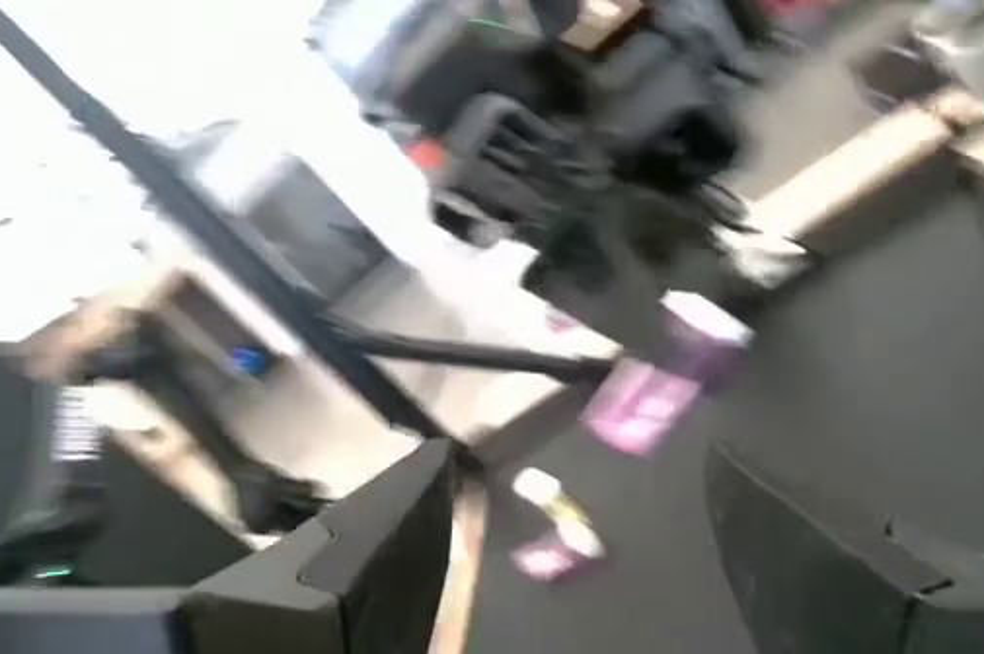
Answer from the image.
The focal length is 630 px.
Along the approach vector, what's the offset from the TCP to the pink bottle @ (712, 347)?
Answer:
About 14.0 cm
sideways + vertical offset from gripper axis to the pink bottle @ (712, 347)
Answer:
Right: 6.6 cm, down: 3.0 cm
